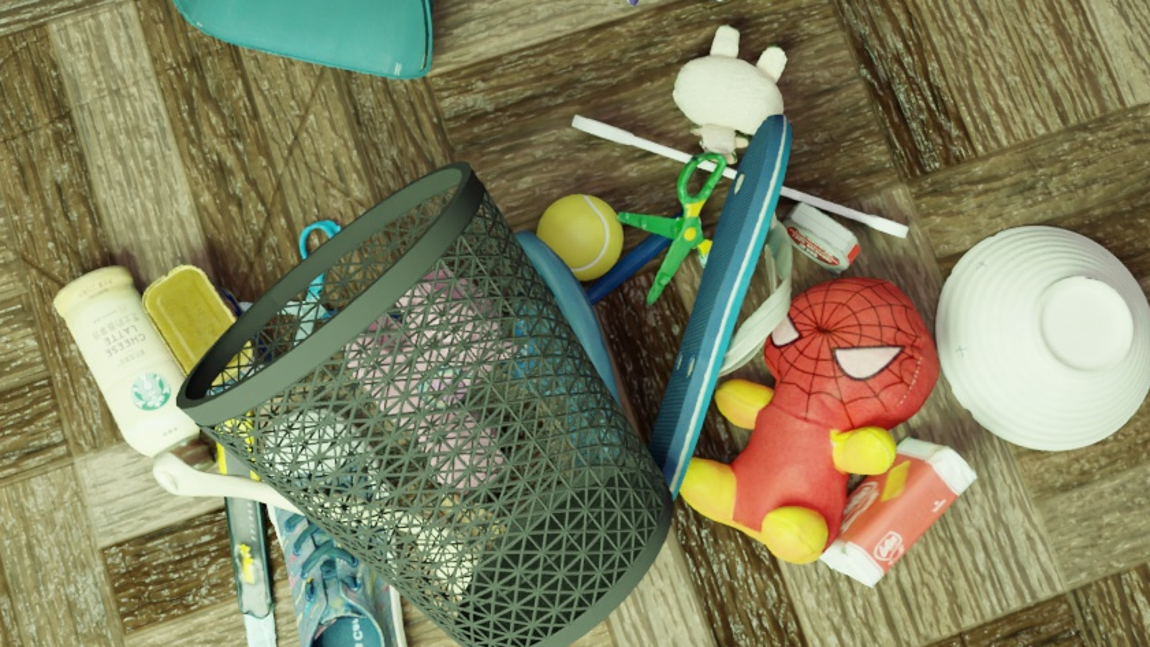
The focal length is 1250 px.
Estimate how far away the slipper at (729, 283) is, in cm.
87.4
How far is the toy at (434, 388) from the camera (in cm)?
90.0
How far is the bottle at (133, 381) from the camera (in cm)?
90.5
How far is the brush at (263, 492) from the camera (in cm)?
83.3
